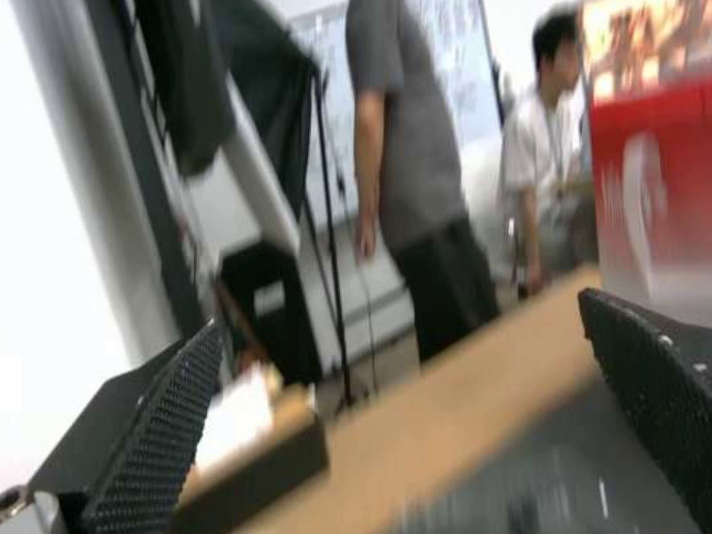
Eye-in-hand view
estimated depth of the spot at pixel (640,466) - 45.7 cm.
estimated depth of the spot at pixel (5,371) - 55.6 cm.
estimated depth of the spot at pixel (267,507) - 62.0 cm.
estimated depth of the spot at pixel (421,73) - 119.5 cm.
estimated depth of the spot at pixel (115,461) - 7.4 cm.
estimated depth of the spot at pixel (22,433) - 56.7 cm.
